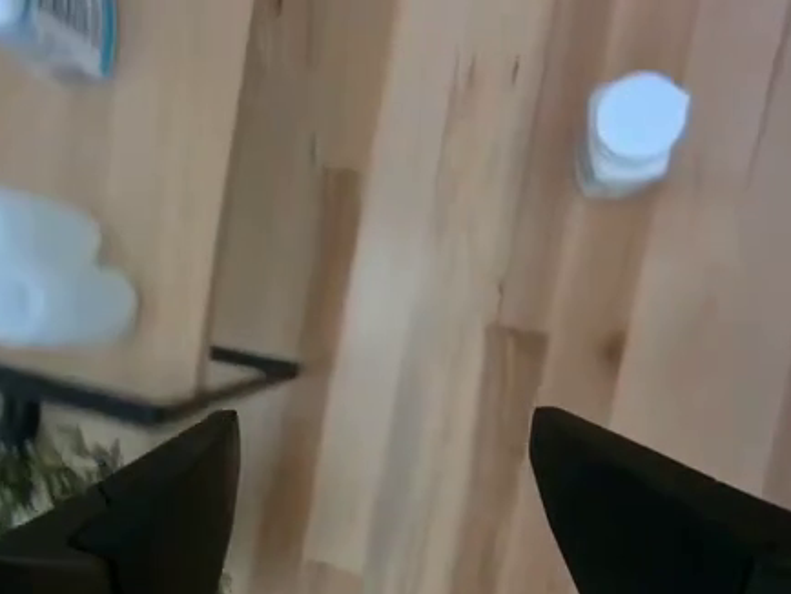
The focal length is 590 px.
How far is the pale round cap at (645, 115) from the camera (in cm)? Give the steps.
Actual span ≈ 3.9 cm
Edges: (596, 108), (686, 122)
Apparent span = √((686 - 596)² + (122 - 108)²) = 91 px
Distance from the camera = focal length · actual span / apparent span = 590 · 3.9 / 91 = 25.3 cm
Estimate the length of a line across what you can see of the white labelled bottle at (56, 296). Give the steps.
Actual span ≈ 3.1 cm
Edges: (56, 268), (56, 347)
Apparent span = 347 - 268 = 79 px
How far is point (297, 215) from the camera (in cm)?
39.6
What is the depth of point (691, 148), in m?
0.336
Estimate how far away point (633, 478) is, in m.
0.076
